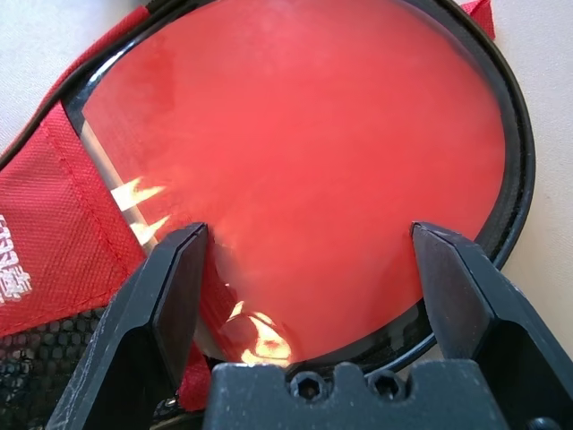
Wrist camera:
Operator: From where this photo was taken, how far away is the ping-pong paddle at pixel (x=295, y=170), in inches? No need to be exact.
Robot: around 5 in
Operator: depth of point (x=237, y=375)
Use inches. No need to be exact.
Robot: around 2 in
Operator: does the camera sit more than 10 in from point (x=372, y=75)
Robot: nope
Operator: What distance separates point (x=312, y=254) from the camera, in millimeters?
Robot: around 117 mm
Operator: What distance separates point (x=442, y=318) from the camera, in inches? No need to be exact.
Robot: around 4 in
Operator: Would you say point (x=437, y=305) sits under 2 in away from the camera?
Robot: nope
